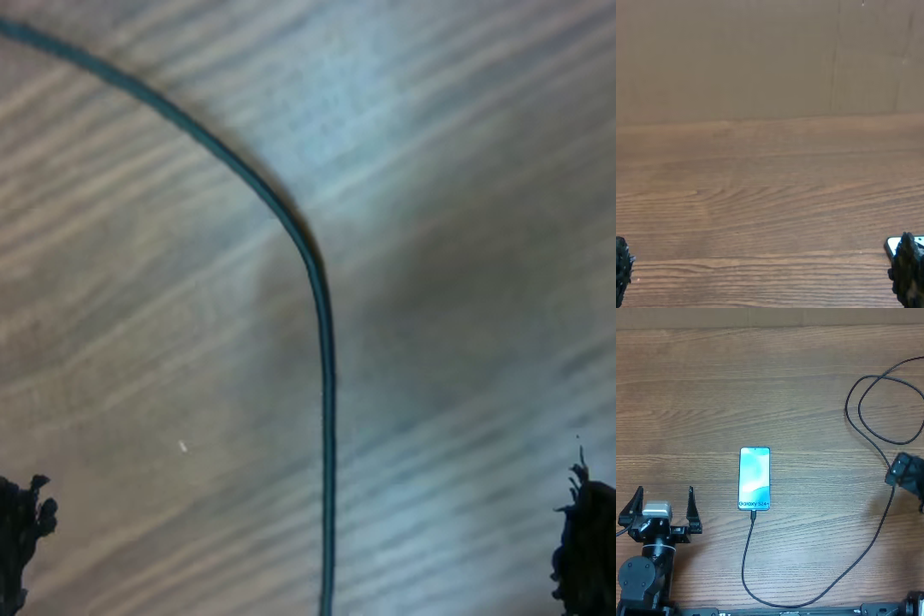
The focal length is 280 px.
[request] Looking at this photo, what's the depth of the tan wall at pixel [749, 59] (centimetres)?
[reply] ~56.1 cm
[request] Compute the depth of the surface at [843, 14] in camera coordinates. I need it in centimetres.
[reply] ~53.0 cm
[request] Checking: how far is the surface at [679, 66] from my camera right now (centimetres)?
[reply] ~56.1 cm
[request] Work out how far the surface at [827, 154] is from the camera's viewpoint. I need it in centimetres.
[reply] ~47.7 cm
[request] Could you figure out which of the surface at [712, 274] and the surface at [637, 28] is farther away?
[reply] the surface at [637, 28]
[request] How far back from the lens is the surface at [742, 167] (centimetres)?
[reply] ~45.1 cm
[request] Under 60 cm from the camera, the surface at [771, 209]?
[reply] yep
